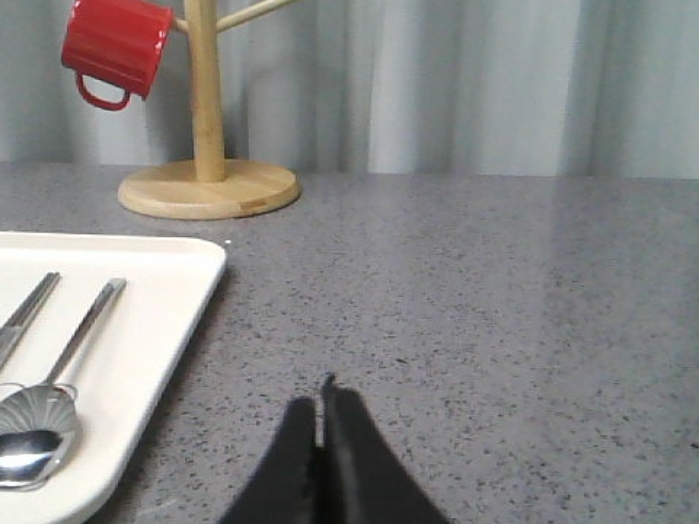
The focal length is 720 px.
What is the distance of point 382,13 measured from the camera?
61.4cm

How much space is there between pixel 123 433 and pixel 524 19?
1.636 ft

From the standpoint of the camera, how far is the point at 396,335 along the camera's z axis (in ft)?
1.225

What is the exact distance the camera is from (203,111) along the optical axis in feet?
1.850

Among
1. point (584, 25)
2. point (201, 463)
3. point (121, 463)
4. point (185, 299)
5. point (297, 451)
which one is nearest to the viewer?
point (297, 451)

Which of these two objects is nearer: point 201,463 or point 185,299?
point 201,463

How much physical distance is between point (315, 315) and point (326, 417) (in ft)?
0.943

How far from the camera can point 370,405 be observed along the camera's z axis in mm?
313

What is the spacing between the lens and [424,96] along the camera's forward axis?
2.111ft

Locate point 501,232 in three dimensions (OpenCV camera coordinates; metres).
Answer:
(0.110, -0.022, 0.525)

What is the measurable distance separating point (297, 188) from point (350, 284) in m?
0.179

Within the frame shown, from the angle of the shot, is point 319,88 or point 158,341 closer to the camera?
point 158,341

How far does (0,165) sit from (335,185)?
32.2cm

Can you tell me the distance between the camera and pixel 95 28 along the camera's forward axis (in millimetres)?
497

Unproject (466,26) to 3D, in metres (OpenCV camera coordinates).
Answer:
(0.101, -0.204, 0.627)

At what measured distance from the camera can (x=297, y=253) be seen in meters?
0.476

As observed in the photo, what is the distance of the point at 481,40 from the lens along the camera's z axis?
2.064ft

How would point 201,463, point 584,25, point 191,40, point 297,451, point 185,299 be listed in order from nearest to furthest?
1. point 297,451
2. point 201,463
3. point 185,299
4. point 191,40
5. point 584,25

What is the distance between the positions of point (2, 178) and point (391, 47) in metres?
0.362

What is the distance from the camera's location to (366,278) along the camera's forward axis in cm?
44.1

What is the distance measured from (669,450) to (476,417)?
7.3 cm

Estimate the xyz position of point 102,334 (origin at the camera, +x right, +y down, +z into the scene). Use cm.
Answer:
(-12.7, 3.7, 36.5)

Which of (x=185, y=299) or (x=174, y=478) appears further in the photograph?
(x=185, y=299)
